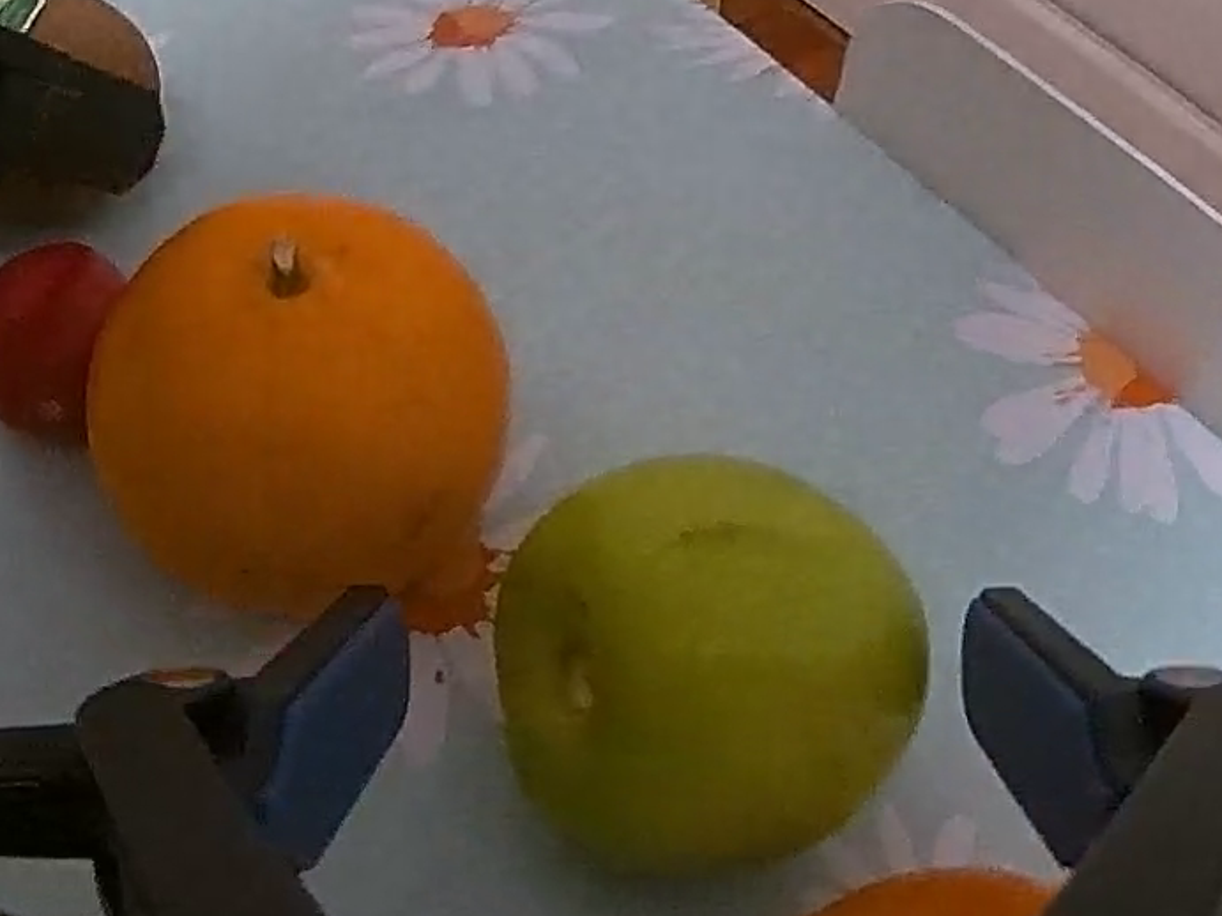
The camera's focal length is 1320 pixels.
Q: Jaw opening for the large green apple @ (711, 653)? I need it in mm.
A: 51
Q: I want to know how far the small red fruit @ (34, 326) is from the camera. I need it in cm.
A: 18.9
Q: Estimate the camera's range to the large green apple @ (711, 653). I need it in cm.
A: 14.0
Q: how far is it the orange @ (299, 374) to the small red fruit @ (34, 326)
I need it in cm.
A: 6.0
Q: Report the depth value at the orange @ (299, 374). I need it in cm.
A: 16.1
